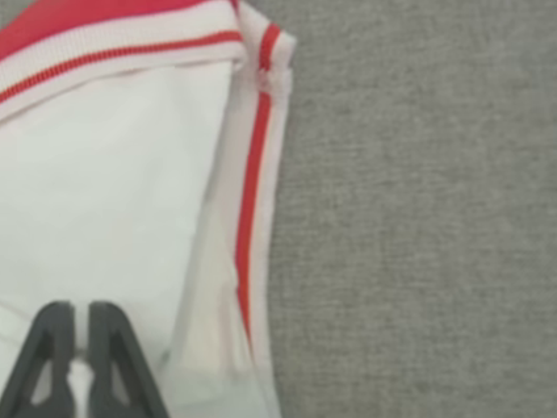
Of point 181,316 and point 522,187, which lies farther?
point 522,187

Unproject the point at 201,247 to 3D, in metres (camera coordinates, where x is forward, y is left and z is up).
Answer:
(0.150, 0.017, -0.009)

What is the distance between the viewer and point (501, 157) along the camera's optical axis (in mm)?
171

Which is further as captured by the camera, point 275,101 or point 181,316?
point 275,101

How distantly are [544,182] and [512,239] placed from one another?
15 millimetres

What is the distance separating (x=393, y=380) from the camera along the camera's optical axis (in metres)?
0.157

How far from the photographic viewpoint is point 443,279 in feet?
0.533

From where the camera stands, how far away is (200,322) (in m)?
0.146

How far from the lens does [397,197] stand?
0.549 ft

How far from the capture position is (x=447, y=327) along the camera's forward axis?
0.160 m

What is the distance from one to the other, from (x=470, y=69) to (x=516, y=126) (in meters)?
0.018

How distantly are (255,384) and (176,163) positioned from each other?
0.053m

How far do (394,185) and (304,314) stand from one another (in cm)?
3.7

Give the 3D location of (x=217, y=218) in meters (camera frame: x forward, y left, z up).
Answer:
(0.153, 0.014, -0.002)

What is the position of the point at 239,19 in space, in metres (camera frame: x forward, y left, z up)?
(0.160, 0.010, 0.045)

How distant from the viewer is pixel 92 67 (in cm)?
14.9

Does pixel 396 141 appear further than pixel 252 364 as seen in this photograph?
Yes

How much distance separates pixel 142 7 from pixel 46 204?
52 millimetres

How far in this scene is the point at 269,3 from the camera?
7.12 inches

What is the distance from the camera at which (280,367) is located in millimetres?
156

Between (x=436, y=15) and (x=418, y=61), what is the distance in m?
0.013
